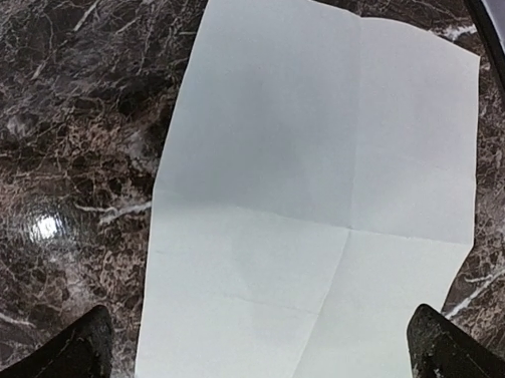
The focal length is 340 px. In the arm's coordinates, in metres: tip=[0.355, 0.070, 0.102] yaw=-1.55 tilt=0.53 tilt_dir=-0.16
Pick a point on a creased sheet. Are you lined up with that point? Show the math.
Creased sheet: pixel (312, 215)
Spot straight below the gripper: (245, 263)
Gap right in the image: about 0.038 m
Gap up in the image: about 0.026 m
Image right, in the arm's axes = (cos(yaw), sin(yaw)) = (cos(-1.55), sin(-1.55)) = (0.021, -1.000)
Image up, in the arm's axes = (-sin(yaw), cos(yaw)) = (1.000, 0.021)
Move = gap right * image right + gap up * image up = 0.038 * (0.021, -1.000) + 0.026 * (1.000, 0.021) = (0.027, -0.037) m
Goal = tip + move = (0.355, 0.070) + (0.027, -0.037) = (0.382, 0.033) m
Distance to move = sqrt(0.027^2 + (-0.037)^2) = 0.046 m
Lined up (within 0.02 m)? 0.046 >= 0.02, so no
